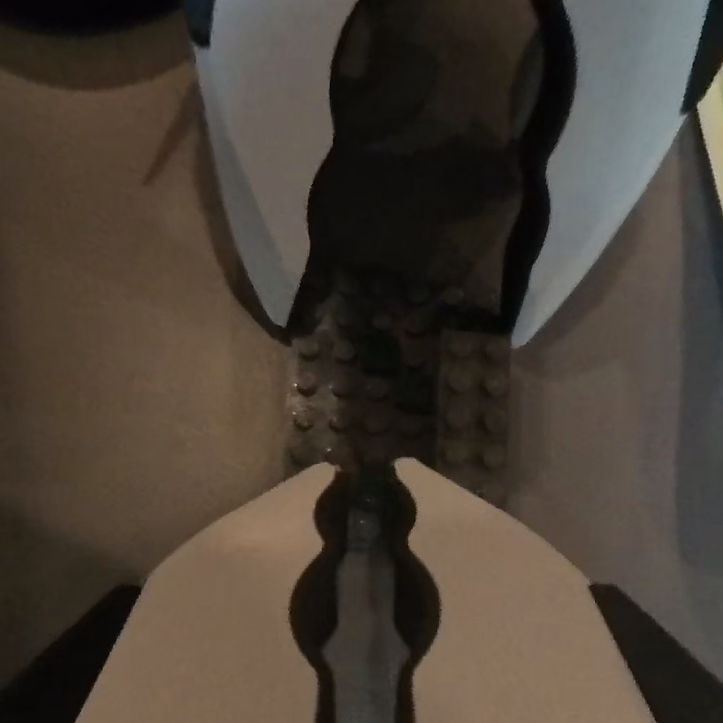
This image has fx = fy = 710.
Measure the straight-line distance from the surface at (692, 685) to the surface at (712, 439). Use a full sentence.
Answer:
Measured in 3D, the distance from the surface at (692, 685) to the surface at (712, 439) is 11.6 centimeters.
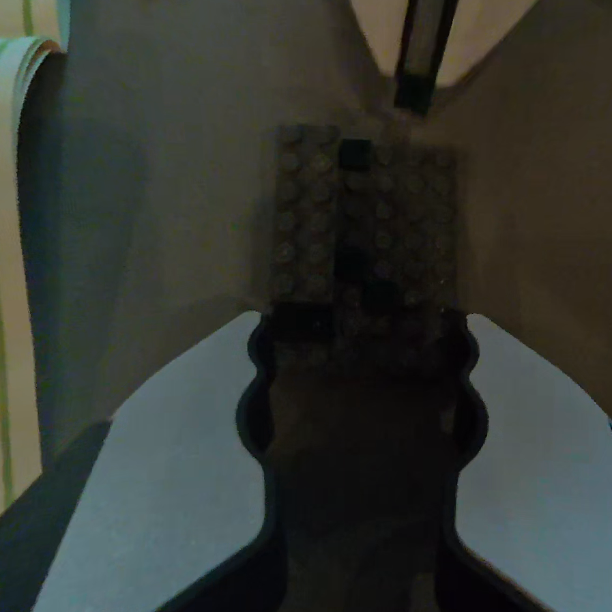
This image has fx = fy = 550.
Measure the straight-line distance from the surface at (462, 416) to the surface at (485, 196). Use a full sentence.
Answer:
Measured in 3D, the distance from the surface at (462, 416) to the surface at (485, 196) is 7.7 centimeters.
